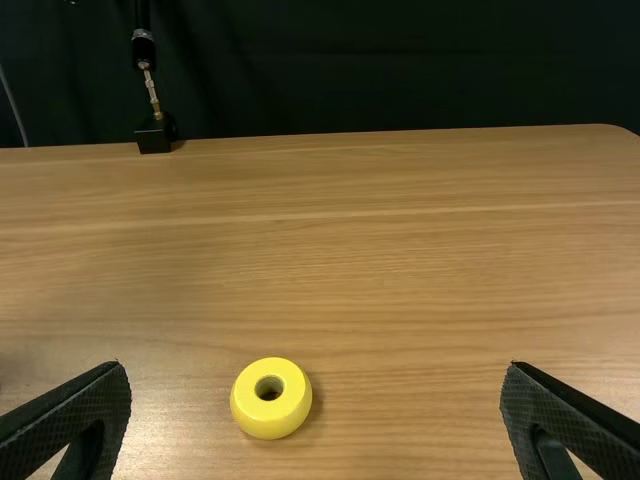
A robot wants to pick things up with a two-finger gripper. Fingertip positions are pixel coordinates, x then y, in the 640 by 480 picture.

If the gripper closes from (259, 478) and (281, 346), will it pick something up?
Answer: Yes

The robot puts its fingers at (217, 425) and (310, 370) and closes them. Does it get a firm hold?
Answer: Yes

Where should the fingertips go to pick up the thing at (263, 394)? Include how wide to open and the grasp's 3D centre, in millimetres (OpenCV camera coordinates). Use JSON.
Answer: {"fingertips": [[216, 417], [327, 390]], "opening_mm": 70, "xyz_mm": [-25, 100, 239]}

